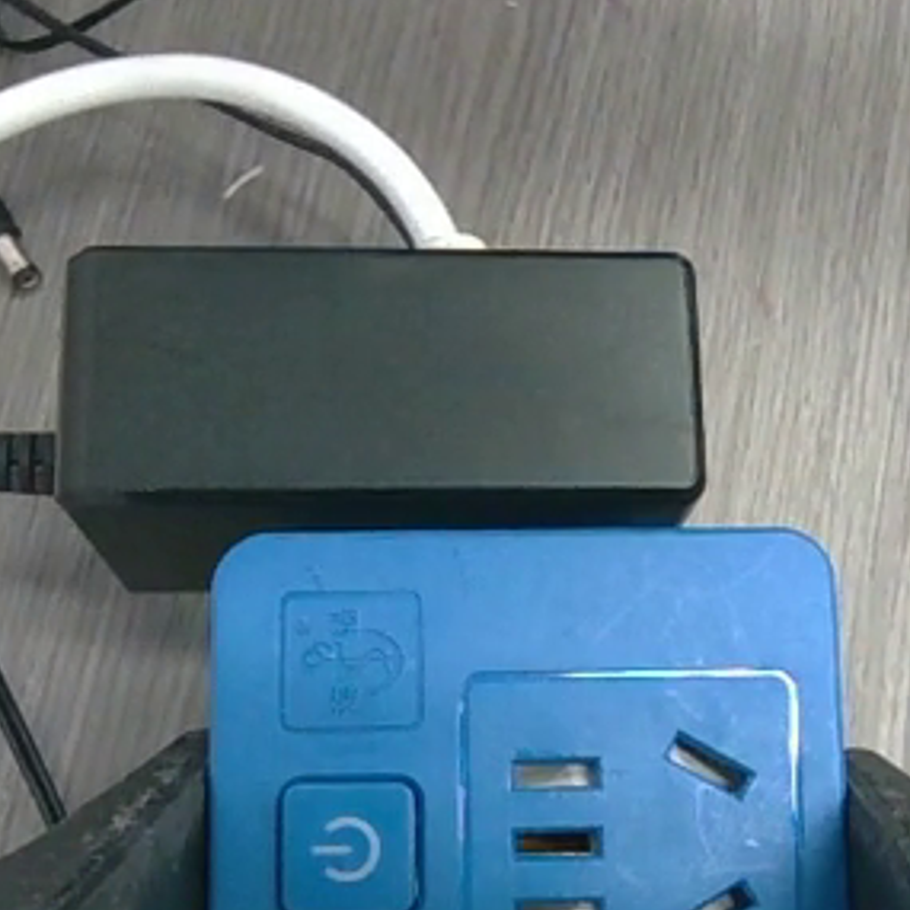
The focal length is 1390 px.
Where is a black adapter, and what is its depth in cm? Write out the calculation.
Location: (308, 387)
Edge pixels: (59, 418), (700, 418)
Size in pixels = 700 − 59 = 641 px
Real size ≈ 6.8 cm
Distance = focal length × real size / size in pixels = 1390 × 6.8 / 641 = 14.7 cm
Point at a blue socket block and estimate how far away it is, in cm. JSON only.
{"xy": [525, 707], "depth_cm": 12.6}
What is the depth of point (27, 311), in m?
0.252
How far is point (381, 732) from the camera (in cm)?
12.5
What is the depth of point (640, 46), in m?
0.291
